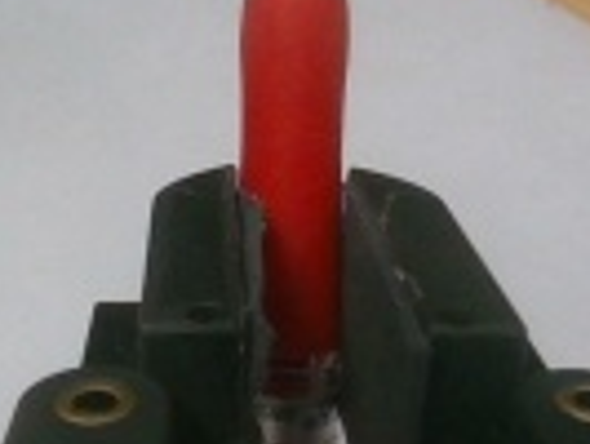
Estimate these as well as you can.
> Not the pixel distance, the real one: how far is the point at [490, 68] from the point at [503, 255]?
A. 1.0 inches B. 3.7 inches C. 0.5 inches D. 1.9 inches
B. 3.7 inches
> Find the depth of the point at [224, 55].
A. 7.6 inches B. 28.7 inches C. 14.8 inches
C. 14.8 inches
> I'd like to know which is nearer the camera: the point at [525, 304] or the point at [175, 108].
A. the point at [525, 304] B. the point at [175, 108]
A. the point at [525, 304]
